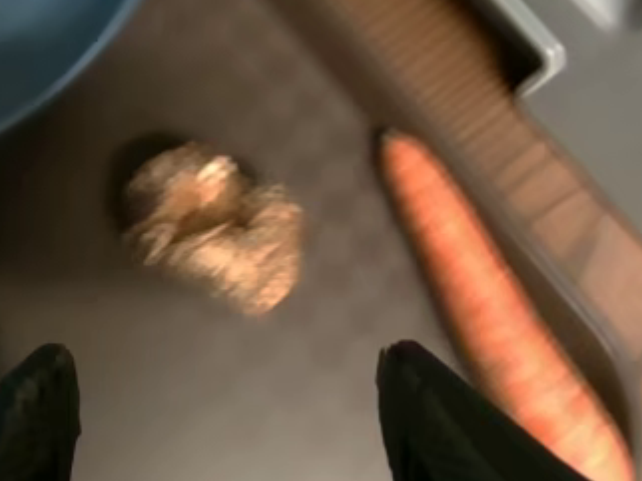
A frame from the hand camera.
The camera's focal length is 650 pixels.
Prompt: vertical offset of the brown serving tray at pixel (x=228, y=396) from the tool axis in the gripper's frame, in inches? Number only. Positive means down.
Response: 3.8

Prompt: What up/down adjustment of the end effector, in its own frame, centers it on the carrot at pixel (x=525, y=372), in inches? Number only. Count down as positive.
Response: 3.2

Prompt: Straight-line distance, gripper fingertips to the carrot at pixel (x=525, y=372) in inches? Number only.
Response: 5.8

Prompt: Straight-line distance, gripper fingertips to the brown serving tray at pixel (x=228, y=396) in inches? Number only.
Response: 5.1

